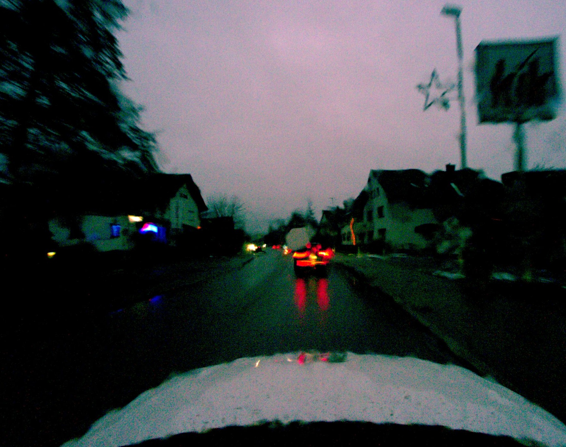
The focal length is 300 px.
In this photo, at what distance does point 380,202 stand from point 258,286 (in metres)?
30.0

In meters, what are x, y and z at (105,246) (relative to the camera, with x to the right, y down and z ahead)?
(-15.70, 2.17, 28.74)

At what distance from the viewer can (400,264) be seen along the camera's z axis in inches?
676

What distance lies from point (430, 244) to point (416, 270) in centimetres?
2361

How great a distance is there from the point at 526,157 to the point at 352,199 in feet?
155

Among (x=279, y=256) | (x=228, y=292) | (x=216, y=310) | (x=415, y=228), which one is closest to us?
(x=216, y=310)

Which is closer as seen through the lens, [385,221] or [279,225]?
[385,221]

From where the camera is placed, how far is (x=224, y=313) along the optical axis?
6782 mm

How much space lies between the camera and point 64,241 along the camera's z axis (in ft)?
94.8

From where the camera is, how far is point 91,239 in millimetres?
28816

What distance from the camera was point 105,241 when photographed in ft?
94.4

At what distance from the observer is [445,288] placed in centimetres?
790

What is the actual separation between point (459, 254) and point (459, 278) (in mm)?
856

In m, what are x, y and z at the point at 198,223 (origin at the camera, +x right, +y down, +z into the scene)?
(-12.57, 0.13, 46.91)

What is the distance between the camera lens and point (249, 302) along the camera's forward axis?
808cm

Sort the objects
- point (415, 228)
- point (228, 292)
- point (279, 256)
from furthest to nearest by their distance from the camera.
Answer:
1. point (279, 256)
2. point (415, 228)
3. point (228, 292)

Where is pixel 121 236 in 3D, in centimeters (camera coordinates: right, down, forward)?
(-1158, 98, 2316)

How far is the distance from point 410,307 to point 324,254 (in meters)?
9.07

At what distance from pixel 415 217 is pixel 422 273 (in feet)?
80.3

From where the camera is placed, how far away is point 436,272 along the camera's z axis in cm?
1213

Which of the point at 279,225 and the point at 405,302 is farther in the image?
the point at 279,225

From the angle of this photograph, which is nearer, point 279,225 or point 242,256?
point 279,225

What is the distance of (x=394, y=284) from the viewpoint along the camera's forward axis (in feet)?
30.4
